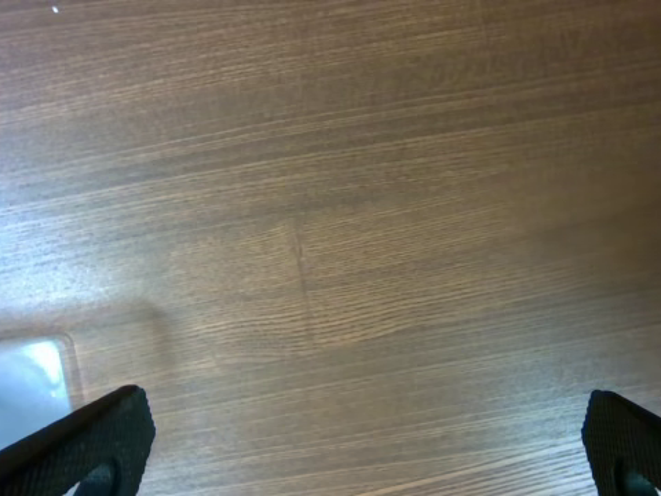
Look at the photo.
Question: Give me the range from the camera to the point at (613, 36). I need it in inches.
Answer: Estimated at 12.6 in.

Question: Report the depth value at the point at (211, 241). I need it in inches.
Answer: Its depth is about 13.3 in.

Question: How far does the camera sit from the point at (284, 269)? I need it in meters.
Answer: Somewhere near 0.337 m.

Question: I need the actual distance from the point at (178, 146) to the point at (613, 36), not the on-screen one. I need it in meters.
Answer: That's roughly 0.337 m.

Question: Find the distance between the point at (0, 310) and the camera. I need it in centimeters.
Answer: It's roughly 34.5 cm from the lens.

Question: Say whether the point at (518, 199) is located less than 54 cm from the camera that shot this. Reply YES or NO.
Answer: YES

